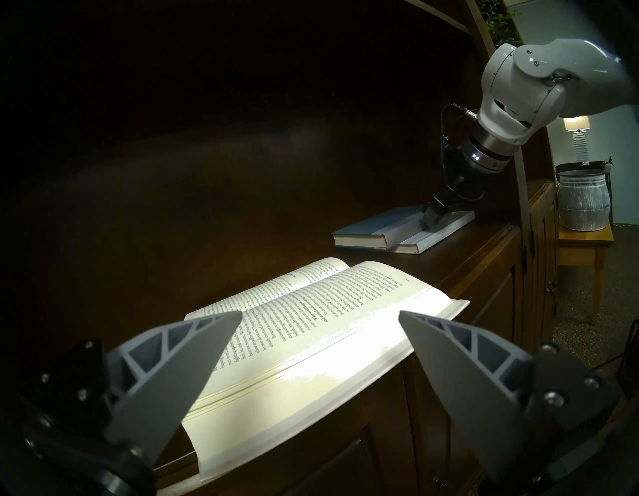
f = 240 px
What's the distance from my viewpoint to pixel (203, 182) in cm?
40.5 centimeters or so.
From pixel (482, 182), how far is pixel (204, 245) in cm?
47.5 centimeters or so.
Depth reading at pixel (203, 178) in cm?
Pixel (203, 178) sits about 40.5 centimeters away.
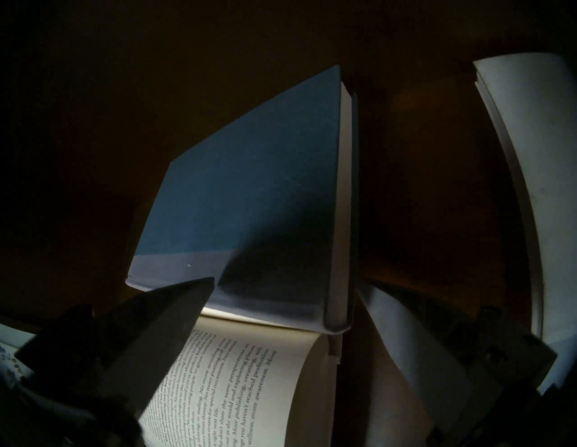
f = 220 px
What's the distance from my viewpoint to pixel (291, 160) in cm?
12.1 centimeters or so.
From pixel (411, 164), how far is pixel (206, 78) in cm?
16.3 centimeters or so.
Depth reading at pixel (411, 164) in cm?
Pixel (411, 164) sits about 13.3 centimeters away.
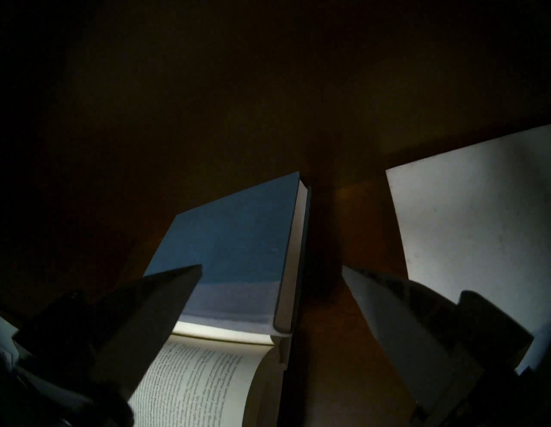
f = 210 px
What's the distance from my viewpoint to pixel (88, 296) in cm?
41.5 centimeters or so.
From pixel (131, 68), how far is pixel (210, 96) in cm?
7.6 centimeters or so.
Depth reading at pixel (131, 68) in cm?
Pixel (131, 68) sits about 15.5 centimeters away.
